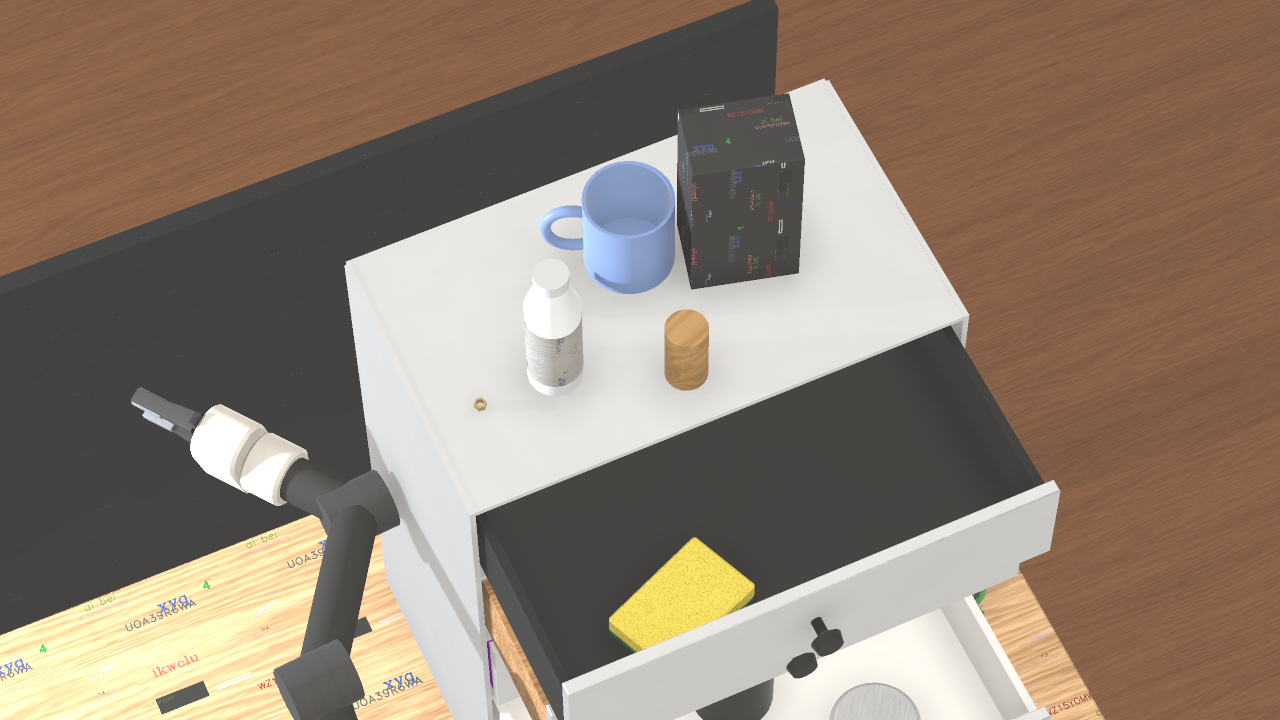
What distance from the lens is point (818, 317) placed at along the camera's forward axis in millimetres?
3247

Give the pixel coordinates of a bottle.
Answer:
(553, 330)

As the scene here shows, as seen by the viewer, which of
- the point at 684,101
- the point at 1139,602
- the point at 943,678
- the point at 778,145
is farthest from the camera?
the point at 1139,602

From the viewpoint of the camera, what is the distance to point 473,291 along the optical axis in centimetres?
326.3

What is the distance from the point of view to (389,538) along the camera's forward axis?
3636 mm

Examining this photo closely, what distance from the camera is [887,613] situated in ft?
10.54

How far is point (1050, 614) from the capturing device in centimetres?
479.0

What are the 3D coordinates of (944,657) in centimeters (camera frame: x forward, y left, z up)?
(358.0, -28.6, -28.0)

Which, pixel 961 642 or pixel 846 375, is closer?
pixel 846 375

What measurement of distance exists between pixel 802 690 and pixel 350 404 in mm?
798

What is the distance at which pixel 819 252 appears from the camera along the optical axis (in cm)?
328.2

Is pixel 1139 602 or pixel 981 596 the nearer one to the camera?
pixel 981 596

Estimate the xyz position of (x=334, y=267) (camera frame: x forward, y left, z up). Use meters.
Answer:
(3.923, 0.314, 0.095)

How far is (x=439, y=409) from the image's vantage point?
10.505 feet

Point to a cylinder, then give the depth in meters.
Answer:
(686, 349), 3.153 meters

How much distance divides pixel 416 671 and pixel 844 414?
0.61m

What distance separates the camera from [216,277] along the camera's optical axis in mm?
3846

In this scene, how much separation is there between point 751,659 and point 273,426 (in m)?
1.09

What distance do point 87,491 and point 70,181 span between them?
115.3 cm
